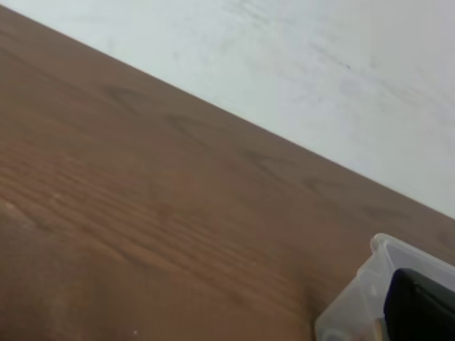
- How far must I push the gripper forward so the fingertips line up with the container located at 352,313?
1) 6 inches
2) 2 inches
3) 3 inches
- 1
- Is the container located at 352,313 on the gripper's right or left side?
1) left
2) right
- 2
